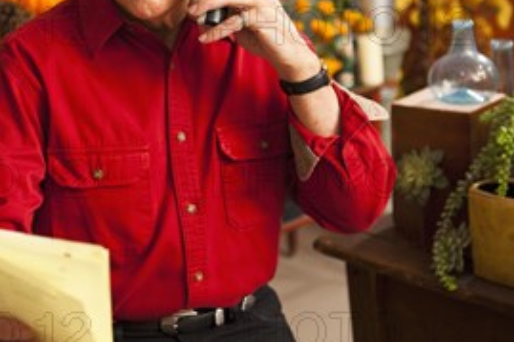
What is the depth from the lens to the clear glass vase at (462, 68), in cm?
226.6
